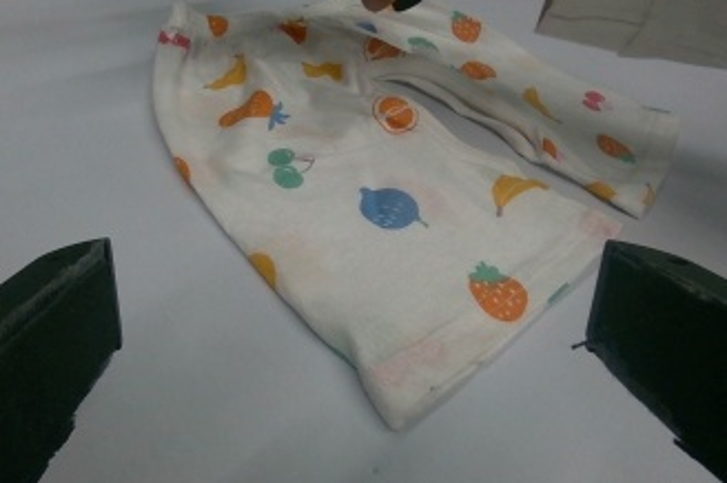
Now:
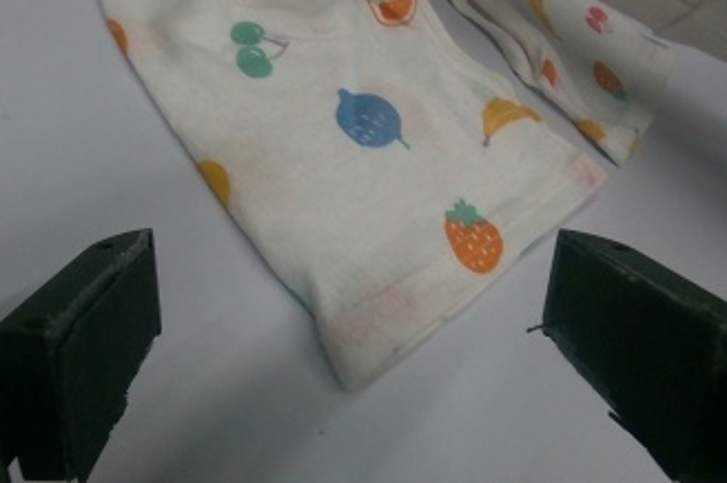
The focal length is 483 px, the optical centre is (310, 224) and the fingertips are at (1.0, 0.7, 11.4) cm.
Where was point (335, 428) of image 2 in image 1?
[389, 466]
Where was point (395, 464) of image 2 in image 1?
out of view
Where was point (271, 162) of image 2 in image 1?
[308, 249]
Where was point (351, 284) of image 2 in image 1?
[386, 339]
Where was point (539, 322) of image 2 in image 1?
[582, 339]
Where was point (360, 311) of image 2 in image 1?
[396, 359]
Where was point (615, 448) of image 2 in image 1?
[690, 479]
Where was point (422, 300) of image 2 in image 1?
[453, 347]
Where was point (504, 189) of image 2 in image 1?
[522, 249]
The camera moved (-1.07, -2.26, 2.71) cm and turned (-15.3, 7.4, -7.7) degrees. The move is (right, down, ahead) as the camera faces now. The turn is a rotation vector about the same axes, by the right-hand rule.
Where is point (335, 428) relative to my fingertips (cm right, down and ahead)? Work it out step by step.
In image 1: (389, 466)
Lens distortion: small
Corrected for the turn = (389, 466) rotated by (15.3, -7.4, 7.7) degrees = (300, 323)
Shift in y = 323 - 428 = -105 px
Pixels from centre = 323 - 224 = 99 px
Depth = (focal length · move down - pixels from centre · move ahead) / shift = (483 · (-2.26) - 99 · 2.71) / (-105) = (-1091.58 - 268.29) / (-105) = -1359.87 / (-105) = 13.0 cm
Right of the camera = (x - centre x) · depth / focal length = (335 - 310) · 13.0 / 483 = 0.7 cm
Down from the camera = (y - centre y) · depth / focal length = (428 - 224) · 13.0 / 483 = 5.5 cm
From the fingertips = (right, down, depth) - fingertips = (0.7, 5.5, 13.0) - (1.0, 0.7, 11.4) = (-0.3, 4.8, 1.6) cm
If I closed now, would that point be between the fingertips? no
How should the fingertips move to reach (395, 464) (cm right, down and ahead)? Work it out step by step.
In image 1: out of view, so can't triangulate
Depth ≈ 12.8 cm
Right of the camera = (x - centre x) · depth / focal length = (395 - 310) · 12.8 / 483 = 2.3 cm
Down from the camera = (y - centre y) · depth / focal length = (464 - 224) · 12.8 / 483 = 6.4 cm
From the fingertips = (right, down, depth) - fingertips = (2.3, 6.4, 12.8) - (1.0, 0.7, 11.4) = (1.3, 5.7, 1.4) cm
If I closed now, would that point be between the fingertips? no
